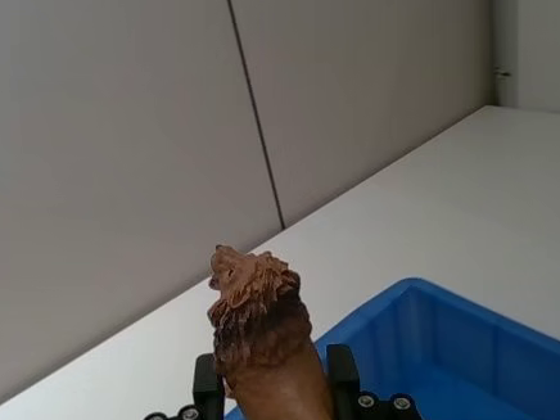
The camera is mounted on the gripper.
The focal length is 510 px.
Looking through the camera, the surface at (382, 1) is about 61.3 cm away.
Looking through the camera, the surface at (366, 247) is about 53.6 cm away.
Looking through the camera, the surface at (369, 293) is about 47.1 cm away.
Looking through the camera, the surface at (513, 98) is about 76.9 cm away.
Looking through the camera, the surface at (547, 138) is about 67.6 cm away.
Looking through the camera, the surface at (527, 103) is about 75.6 cm away.
